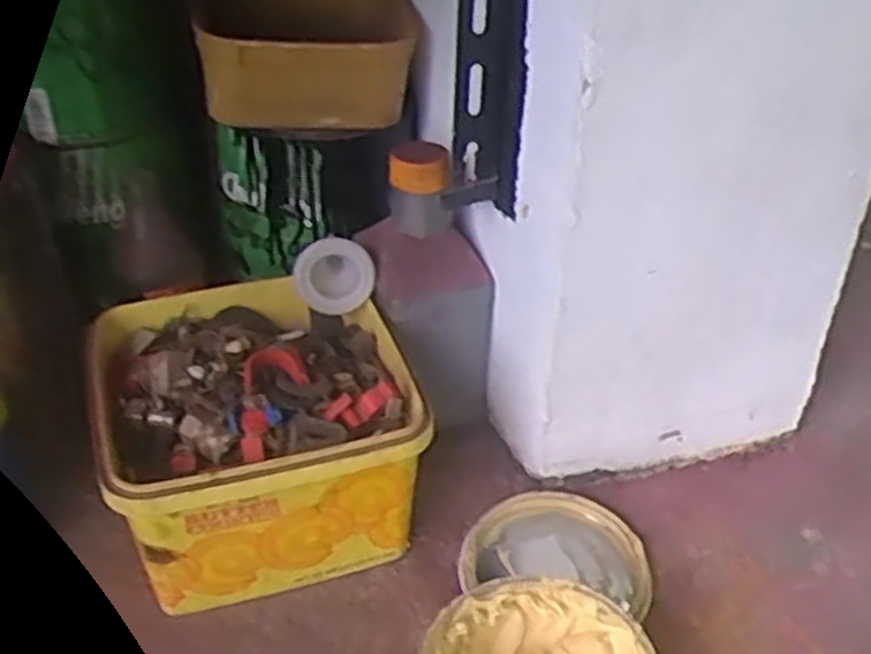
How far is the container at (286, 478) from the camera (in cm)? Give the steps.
Edges: (91, 430), (435, 430)
Physical span ≈ 22.9 cm
Span in pixels = 435 - 91 = 344 px
Focal length ≈ 910 px
Depth = focal length * physical span / span in pixels = 910 * 22.9 / 344 = 60.6 cm
